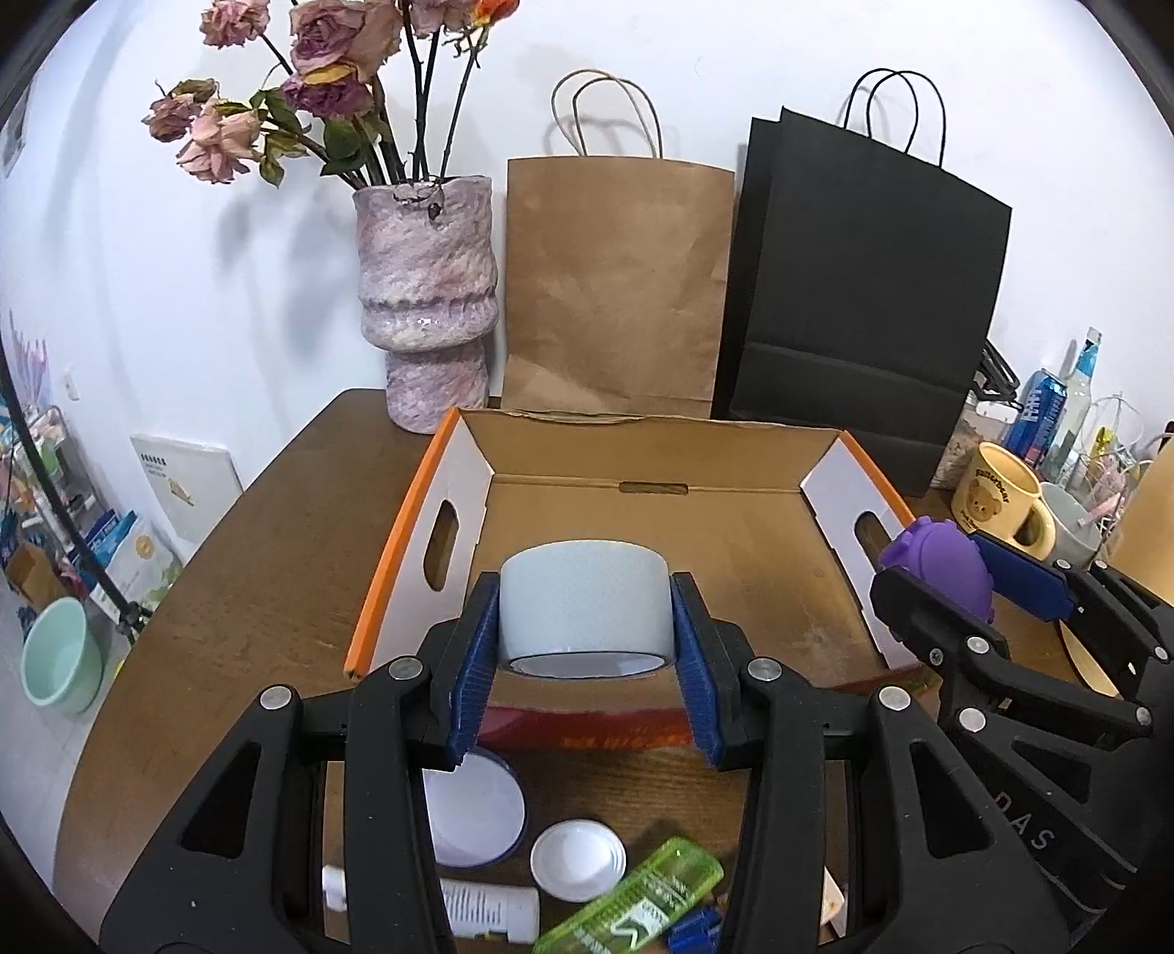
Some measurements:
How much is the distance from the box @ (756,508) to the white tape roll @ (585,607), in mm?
306
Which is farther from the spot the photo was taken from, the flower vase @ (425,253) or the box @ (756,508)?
box
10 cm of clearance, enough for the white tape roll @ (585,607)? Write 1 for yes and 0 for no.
1
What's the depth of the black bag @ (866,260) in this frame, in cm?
28.4
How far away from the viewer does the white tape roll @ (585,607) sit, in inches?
3.5
